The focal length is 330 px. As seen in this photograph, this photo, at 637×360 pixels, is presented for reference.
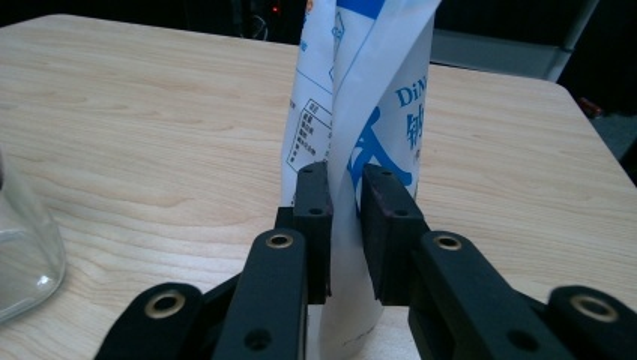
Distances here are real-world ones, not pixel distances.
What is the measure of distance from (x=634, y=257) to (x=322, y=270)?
23.5 cm

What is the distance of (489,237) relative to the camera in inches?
8.32

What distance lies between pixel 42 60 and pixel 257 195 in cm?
38.4

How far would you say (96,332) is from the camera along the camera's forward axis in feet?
0.52

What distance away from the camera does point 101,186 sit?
236 mm

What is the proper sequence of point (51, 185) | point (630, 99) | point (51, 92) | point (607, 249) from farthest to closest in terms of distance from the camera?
point (630, 99)
point (51, 92)
point (51, 185)
point (607, 249)

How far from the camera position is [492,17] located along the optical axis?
1.31m

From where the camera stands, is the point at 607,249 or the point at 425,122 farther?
the point at 425,122

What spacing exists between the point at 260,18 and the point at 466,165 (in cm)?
176.2

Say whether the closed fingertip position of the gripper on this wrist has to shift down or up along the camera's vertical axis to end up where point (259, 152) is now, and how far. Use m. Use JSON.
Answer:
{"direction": "up", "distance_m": 0.030}

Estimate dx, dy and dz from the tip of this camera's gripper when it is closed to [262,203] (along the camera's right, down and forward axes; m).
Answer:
(-0.048, 0.010, 0.117)

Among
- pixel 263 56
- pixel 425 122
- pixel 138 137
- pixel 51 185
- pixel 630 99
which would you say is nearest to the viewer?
pixel 51 185

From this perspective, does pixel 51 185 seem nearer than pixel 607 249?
No

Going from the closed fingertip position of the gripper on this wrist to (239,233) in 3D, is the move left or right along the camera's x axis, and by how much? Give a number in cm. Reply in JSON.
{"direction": "left", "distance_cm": 5.9}

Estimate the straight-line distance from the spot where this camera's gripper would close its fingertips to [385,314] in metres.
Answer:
0.09

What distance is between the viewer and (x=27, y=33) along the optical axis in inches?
18.78

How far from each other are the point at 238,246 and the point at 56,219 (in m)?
0.12

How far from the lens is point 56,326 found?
160mm

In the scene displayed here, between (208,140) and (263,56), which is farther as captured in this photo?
(263,56)

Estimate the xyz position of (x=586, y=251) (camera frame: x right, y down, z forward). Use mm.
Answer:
(170, 45, 205)

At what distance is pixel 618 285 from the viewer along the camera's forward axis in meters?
0.19

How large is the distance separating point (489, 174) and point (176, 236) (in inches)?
9.32

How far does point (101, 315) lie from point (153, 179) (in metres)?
0.11

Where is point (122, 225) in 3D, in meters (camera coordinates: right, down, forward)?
(-0.126, 0.030, 0.210)

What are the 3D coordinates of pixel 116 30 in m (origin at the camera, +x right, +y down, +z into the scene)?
(-0.312, -0.231, 0.501)

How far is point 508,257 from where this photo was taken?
0.20 meters

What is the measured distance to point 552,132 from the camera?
1.030ft
